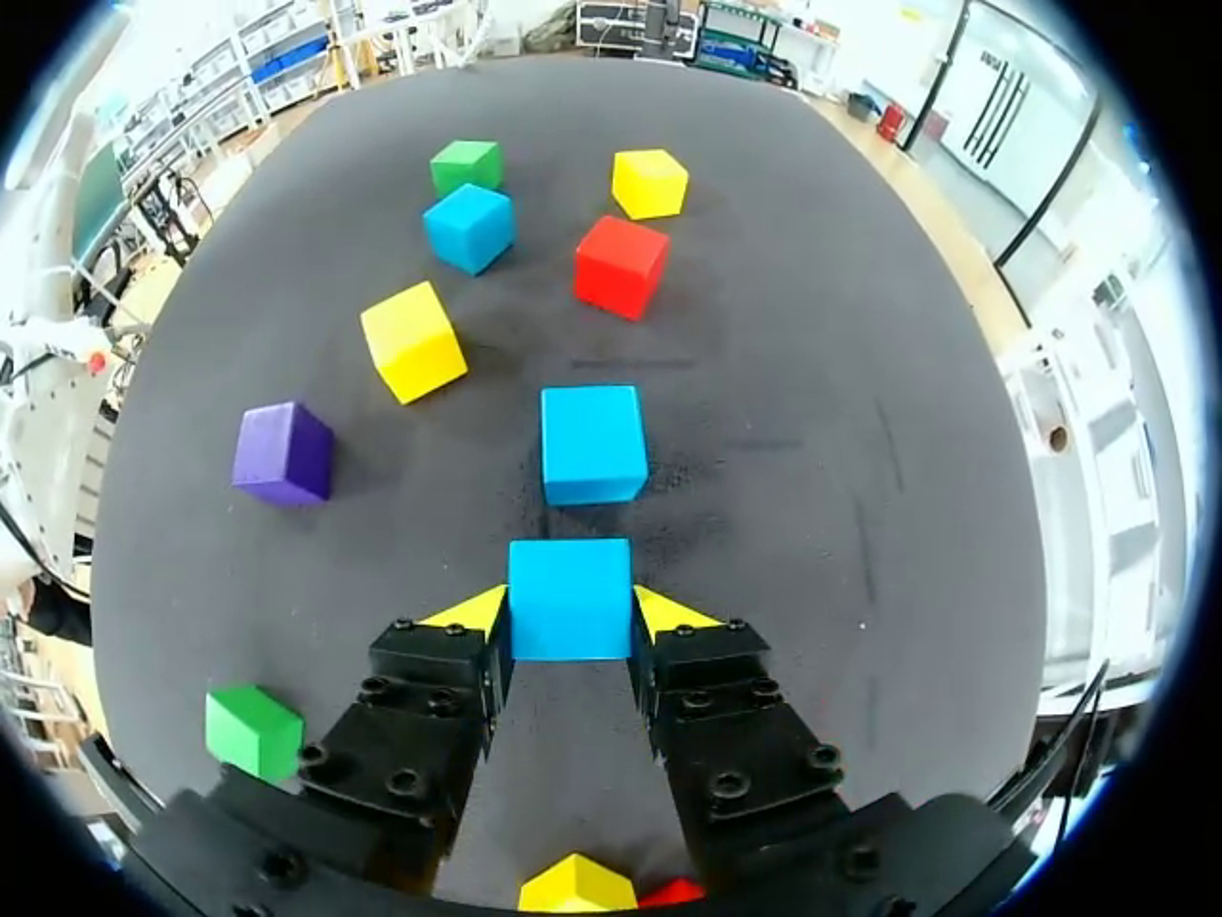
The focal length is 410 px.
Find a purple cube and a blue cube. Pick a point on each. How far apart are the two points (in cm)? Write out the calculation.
Purple cube: at (281, 463), depth ≈ 10.9 cm
Blue cube: at (569, 587), depth ≈ 9.4 cm
Difference in the image plane ≈ 10.4 cm
Depth difference = 10.9 − 9.4 = 1.5 cm
Total distance = √(difference in the image plane² + depth difference²) = √(10.4² + 1.5²) = 10.5 cm
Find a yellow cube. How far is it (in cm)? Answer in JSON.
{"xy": [409, 333], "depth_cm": 12.9}
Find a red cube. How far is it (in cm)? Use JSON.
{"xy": [621, 256], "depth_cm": 14.7}
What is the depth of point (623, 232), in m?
0.152
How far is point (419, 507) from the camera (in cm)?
13.7
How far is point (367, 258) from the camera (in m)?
0.183
